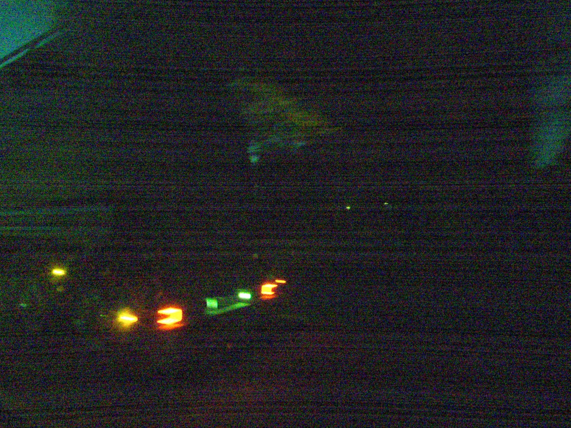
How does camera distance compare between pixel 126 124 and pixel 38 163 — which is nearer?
pixel 126 124

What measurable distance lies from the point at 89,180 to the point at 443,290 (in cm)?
728

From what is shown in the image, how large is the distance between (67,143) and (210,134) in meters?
1.68

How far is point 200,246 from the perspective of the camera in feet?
10.1

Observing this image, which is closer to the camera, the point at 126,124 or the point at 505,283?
the point at 126,124

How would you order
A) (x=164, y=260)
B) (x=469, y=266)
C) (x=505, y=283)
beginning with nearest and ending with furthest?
(x=164, y=260) < (x=469, y=266) < (x=505, y=283)

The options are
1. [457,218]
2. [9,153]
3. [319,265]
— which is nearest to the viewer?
[9,153]

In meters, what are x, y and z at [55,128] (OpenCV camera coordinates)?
(-2.60, -0.93, 3.94)

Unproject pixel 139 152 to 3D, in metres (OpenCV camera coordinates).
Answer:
(-1.51, -0.61, 3.62)

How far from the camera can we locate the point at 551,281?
24.8 feet

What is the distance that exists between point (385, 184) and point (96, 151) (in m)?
24.5

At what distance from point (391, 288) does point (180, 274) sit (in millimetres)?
6378

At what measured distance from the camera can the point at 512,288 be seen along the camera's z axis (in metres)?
8.06

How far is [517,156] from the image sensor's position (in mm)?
17294

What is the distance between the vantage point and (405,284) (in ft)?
29.1

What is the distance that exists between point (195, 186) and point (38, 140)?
2.40m

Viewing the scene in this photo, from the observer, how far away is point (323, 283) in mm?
9273

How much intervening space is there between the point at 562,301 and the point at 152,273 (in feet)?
24.6

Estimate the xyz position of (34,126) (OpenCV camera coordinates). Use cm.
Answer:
(-306, -103, 424)

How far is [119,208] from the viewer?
388 centimetres

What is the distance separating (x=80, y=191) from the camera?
4102 mm

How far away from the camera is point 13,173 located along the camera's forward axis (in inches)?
183

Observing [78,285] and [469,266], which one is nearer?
[78,285]
